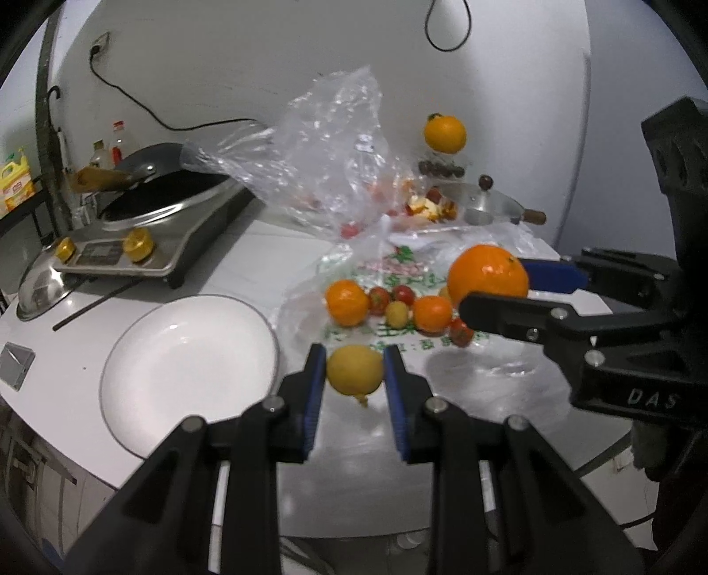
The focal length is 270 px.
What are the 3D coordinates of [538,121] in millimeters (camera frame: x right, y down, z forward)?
(550, -487, 550)

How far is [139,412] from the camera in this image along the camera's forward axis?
15.8cm

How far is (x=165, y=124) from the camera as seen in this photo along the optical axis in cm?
51.4

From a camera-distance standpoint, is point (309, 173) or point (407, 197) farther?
point (407, 197)

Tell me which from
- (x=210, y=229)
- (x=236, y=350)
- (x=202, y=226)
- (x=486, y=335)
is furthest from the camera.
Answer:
(x=210, y=229)

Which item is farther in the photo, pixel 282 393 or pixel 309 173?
pixel 309 173

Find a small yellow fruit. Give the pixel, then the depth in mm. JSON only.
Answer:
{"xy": [355, 369], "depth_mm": 110}

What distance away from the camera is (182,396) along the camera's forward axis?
0.184 metres

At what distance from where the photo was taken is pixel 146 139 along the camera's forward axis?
1.712 ft

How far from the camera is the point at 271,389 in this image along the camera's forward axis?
17.5cm

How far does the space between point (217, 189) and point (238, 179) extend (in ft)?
0.156

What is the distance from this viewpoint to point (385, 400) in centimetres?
20.3

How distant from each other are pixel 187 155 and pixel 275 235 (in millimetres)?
231

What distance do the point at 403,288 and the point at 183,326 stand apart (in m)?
0.236

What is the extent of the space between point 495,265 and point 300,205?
0.358 m

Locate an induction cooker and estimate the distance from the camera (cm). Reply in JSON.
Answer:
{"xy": [146, 239], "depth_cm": 23.7}

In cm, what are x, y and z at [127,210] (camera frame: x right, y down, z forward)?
(-36.3, -12.2, 31.4)

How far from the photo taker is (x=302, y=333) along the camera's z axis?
221mm

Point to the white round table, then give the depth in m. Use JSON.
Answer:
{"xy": [345, 487], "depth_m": 0.145}

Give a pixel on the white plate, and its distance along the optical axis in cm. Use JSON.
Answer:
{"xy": [133, 398], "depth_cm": 16.6}

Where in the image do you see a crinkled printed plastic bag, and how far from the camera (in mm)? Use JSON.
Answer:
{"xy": [398, 266], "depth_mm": 319}

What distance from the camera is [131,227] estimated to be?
0.951 feet
